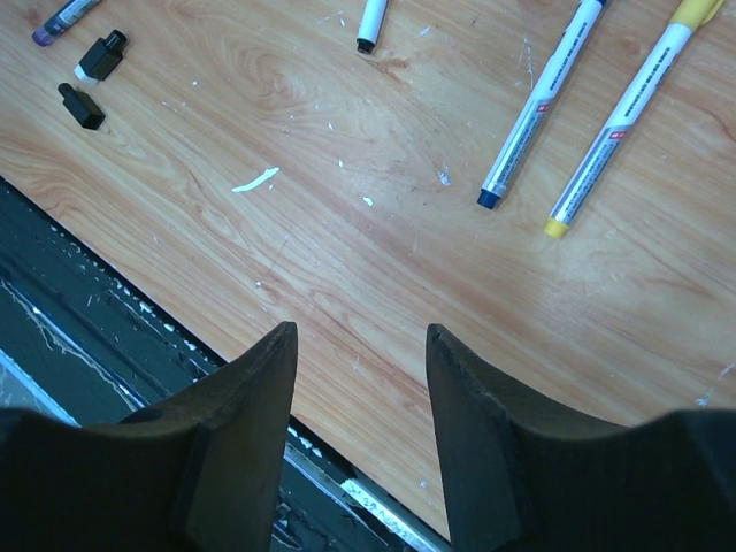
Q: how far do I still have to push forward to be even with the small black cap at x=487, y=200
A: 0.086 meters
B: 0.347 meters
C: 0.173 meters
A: A
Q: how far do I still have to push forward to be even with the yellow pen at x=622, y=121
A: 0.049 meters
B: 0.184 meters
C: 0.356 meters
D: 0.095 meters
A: D
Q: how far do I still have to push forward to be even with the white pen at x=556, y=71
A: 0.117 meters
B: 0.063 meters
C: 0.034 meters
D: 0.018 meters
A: A
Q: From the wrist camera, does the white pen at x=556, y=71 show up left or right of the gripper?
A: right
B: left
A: A
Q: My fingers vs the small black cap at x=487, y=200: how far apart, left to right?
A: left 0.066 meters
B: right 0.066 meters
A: B
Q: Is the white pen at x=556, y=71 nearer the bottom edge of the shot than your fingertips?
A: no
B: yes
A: A
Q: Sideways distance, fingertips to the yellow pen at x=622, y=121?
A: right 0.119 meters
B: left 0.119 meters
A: A
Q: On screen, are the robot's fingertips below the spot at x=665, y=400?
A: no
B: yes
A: A
